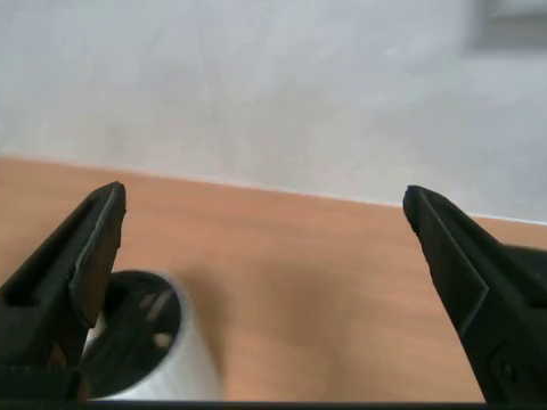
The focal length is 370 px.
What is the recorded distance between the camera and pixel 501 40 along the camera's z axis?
1.942ft

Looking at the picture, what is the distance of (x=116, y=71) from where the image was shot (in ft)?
2.700

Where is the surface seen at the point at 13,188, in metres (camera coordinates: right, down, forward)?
(-0.752, -0.048, 1.003)

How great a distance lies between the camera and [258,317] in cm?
61.9

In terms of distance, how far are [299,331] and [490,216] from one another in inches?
18.72

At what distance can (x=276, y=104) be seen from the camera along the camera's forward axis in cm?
76.3

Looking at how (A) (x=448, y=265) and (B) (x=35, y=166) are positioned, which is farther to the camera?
(B) (x=35, y=166)

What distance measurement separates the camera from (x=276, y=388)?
0.525 metres

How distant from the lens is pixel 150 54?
0.772 metres

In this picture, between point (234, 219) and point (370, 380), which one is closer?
point (370, 380)

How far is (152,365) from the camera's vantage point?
0.322 metres

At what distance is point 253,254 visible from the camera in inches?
29.00

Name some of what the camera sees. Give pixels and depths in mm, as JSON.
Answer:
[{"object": "holder", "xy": [150, 335], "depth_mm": 345}]

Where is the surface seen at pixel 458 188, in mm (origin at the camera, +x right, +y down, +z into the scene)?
(363, -33, 769)

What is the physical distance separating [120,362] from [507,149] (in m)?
0.706

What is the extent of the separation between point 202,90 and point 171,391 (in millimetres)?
621

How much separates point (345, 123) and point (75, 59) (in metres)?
0.642
